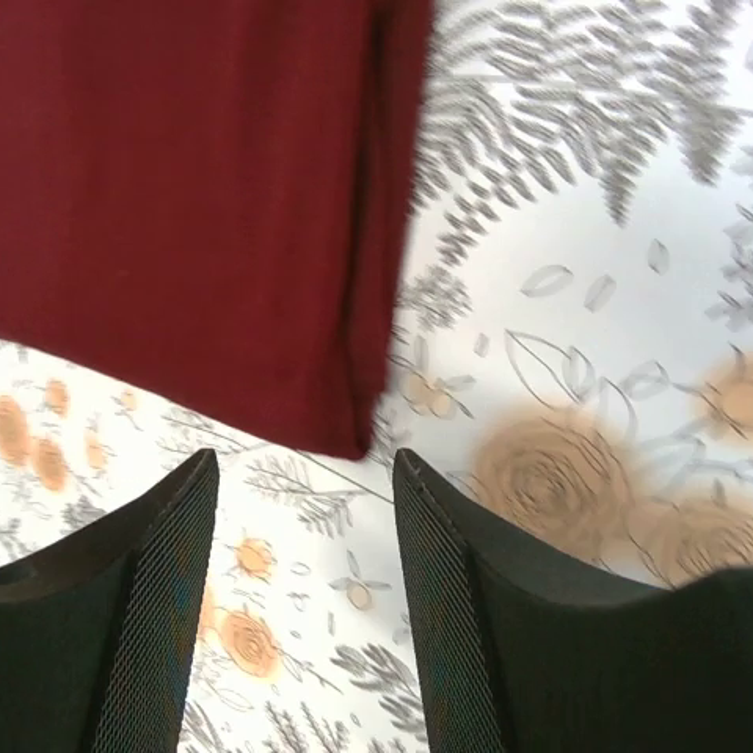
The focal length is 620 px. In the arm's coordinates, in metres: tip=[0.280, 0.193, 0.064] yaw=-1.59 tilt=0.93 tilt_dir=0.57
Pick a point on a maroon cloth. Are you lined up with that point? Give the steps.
Maroon cloth: at (181, 173)
Spot straight below the gripper: (407, 427)
Offset right in the image ≈ -0.083 m
Offset up in the image ≈ 0.082 m
Image right, in the arm's axes = (cos(yaw), sin(yaw)) = (cos(-1.59), sin(-1.59)) = (-0.019, -1.000)
Image up, in the arm's axes = (-sin(yaw), cos(yaw)) = (1.000, -0.019)
Move = offset right · image right + offset up · image up = -0.083 · (-0.019, -1.000) + 0.082 · (1.000, -0.019) = (0.084, 0.081) m
Goal = tip + move = (0.280, 0.193) + (0.084, 0.081) = (0.364, 0.274) m
Length of the move = √(0.084² + 0.081²) = 0.117 m
Lined up (within 0.02 m)? 0.117 ≥ 0.02, so no
